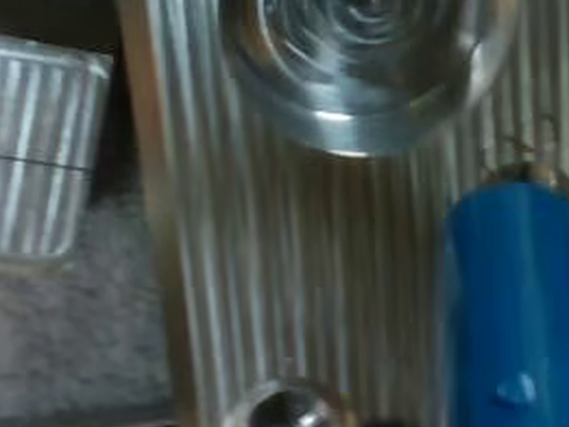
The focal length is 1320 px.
From the look of it, the round pocket seen at x=367, y=7 is 186mm from the camera.
From the look of it, the blue cylinder seen at x=528, y=334 is 118mm from the camera.
The spot at pixel x=203, y=66 sits 184mm from the camera.
The z-distance from the camera to the spot at pixel x=33, y=129 is 214mm.
The z-distance from the camera to the spot at pixel x=406, y=306 is 199mm.
Along the camera's viewing axis, the spot at pixel x=103, y=408 is 268mm out.
In this image, the depth of the spot at pixel x=367, y=188 is roughly 191mm.
The estimated depth of the spot at pixel x=249, y=338 from the camera is 200mm.
